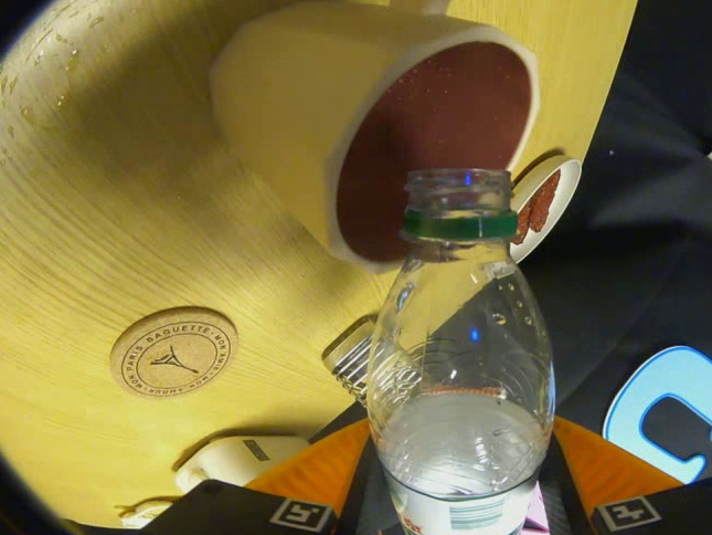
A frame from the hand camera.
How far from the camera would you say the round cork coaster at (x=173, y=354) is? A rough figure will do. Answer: Around 27 cm
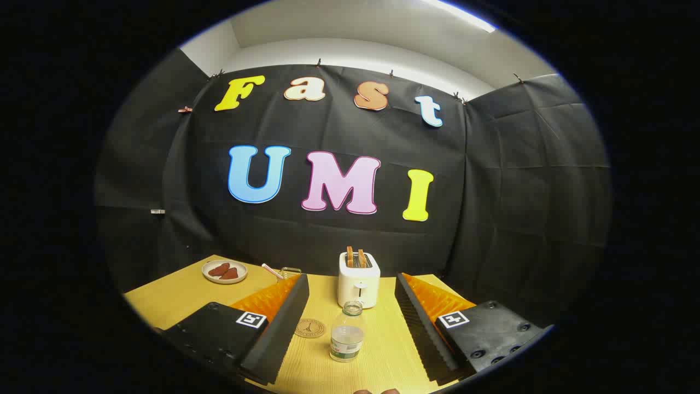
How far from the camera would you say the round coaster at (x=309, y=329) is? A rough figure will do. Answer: Around 36 cm
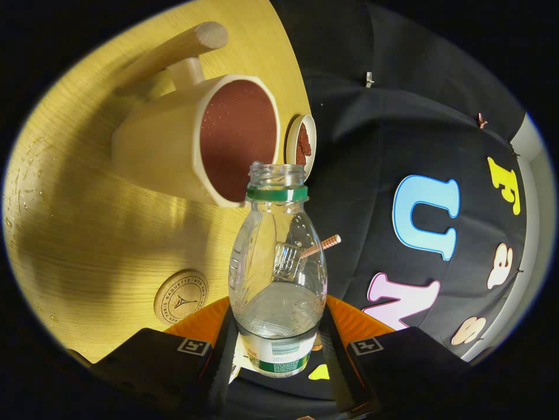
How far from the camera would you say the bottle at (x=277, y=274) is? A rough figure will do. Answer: Around 9 cm
